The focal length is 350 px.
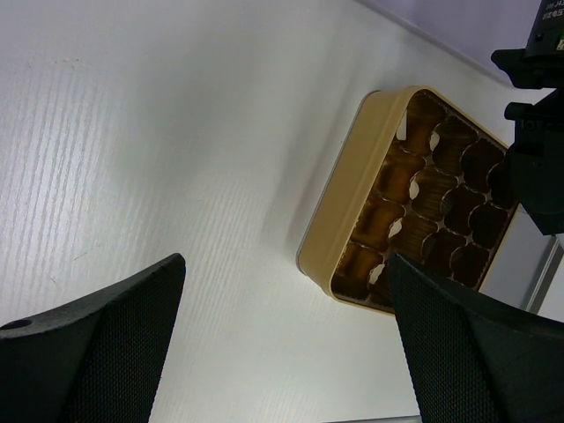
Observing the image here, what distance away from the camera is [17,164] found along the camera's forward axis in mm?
216

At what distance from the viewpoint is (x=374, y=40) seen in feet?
0.97

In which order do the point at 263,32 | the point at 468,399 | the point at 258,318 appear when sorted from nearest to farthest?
the point at 468,399
the point at 263,32
the point at 258,318

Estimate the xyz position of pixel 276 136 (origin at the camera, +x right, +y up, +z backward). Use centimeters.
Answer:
(-0.9, 6.2, -28.1)

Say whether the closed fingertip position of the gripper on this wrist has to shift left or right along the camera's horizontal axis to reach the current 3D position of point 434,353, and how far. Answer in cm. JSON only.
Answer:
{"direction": "right", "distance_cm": 4.5}

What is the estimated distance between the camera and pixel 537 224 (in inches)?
8.46

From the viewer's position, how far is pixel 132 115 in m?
0.24

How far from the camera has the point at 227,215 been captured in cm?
28.0

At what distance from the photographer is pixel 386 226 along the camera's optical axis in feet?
0.98

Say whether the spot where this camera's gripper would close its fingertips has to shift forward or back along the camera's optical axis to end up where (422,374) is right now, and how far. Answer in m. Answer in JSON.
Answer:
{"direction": "back", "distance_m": 0.040}

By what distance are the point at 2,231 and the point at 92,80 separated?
4.47 inches

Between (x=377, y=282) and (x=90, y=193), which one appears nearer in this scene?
(x=90, y=193)

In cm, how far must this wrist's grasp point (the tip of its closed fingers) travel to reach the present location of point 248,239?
14.7

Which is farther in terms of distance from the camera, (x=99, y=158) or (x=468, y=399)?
(x=99, y=158)

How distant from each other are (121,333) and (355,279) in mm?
242

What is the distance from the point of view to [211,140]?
0.26m

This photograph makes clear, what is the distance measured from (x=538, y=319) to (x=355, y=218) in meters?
0.19

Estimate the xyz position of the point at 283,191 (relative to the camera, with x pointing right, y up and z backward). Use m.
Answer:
(-0.003, 0.018, -0.295)

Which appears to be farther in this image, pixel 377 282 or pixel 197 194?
pixel 377 282

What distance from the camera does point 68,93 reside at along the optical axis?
21.8 centimetres

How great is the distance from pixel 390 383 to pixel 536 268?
27.0cm

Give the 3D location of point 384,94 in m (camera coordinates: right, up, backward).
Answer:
(0.081, 0.098, -0.284)

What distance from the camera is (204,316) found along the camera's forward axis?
29.3cm

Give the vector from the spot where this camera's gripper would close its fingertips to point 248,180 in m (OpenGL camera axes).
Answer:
(-0.029, 0.045, -0.131)

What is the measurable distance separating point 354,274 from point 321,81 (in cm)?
17.0

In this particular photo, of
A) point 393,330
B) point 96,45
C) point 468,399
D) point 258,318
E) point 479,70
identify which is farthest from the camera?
point 393,330

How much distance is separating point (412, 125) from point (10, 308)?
0.34m
